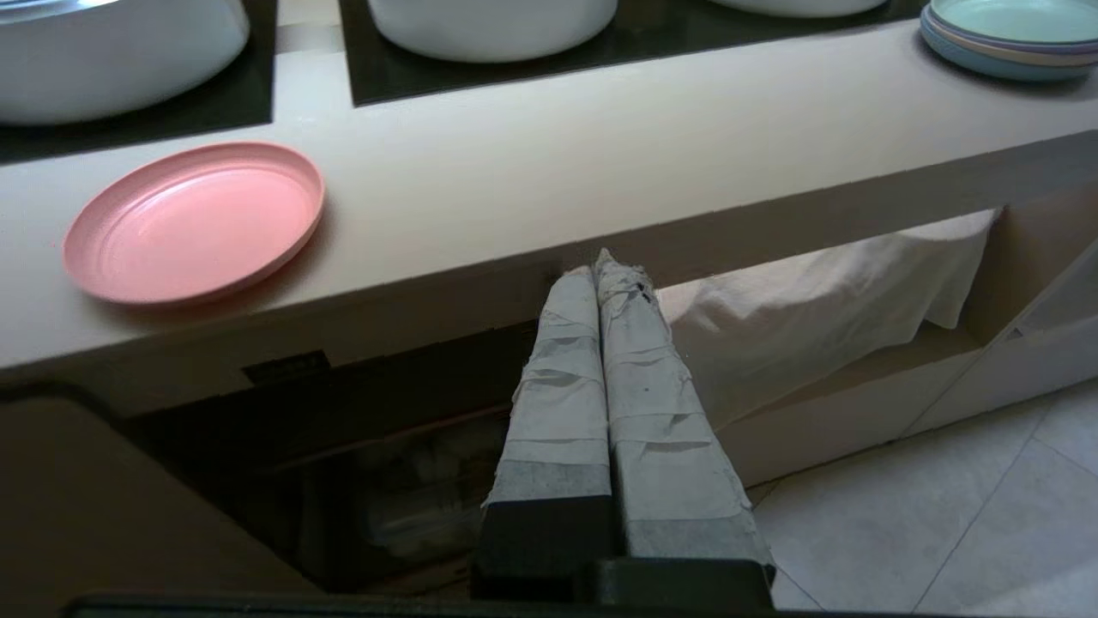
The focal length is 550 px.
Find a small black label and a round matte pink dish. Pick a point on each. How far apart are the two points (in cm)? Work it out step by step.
Small black label: pixel (306, 363), depth ≈ 47.1 cm
Round matte pink dish: pixel (203, 220), depth ≈ 45.9 cm
Gap across the image ≈ 14.7 cm
Depth gap = 47.1 − 45.9 = 1.2 cm
Distance = √(gap across the image² + depth gap²) = √(14.7² + 1.2²) = 14.7 cm
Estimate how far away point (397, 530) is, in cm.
89.7
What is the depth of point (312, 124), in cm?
55.0
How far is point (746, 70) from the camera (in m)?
0.622
